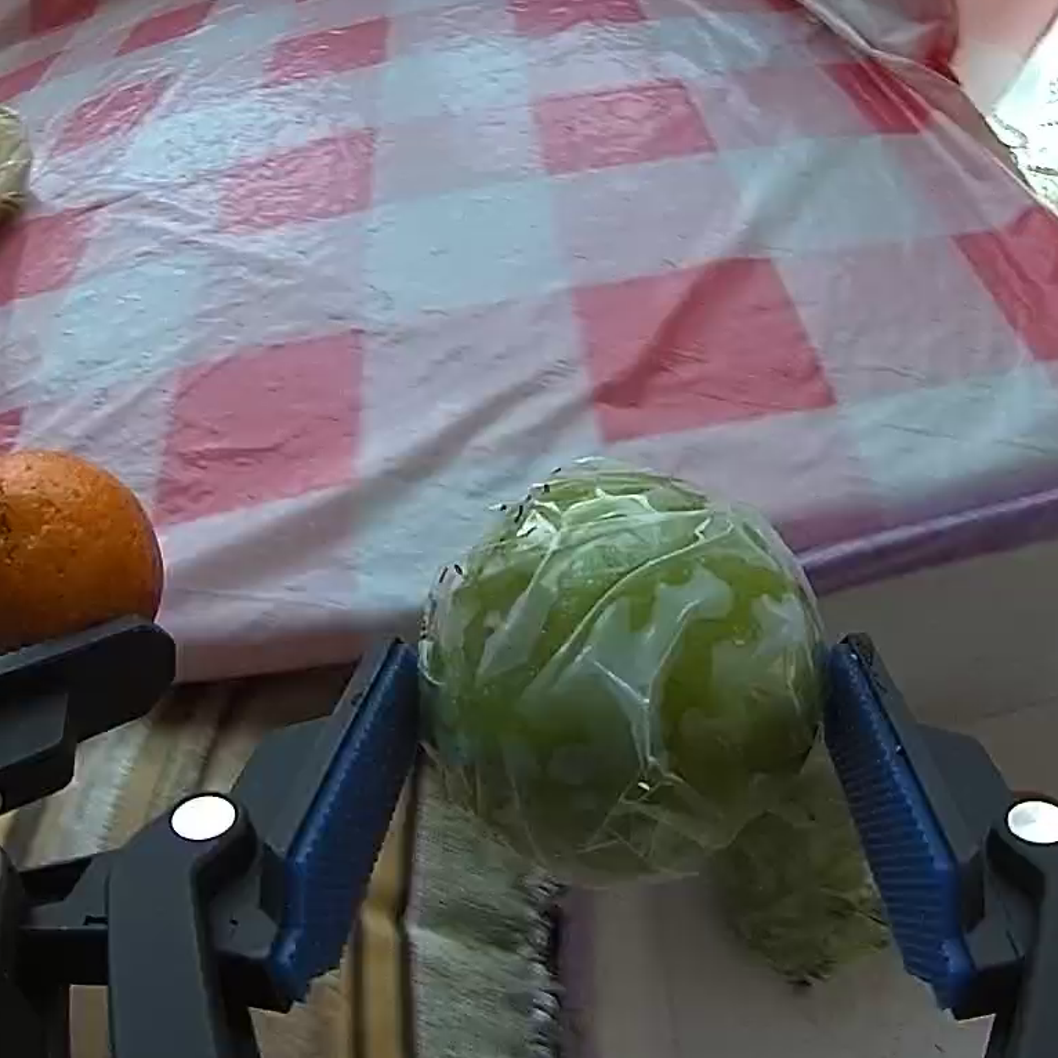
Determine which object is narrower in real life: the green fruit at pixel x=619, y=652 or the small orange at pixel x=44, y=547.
the small orange
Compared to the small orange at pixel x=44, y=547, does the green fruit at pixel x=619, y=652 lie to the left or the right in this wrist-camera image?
right
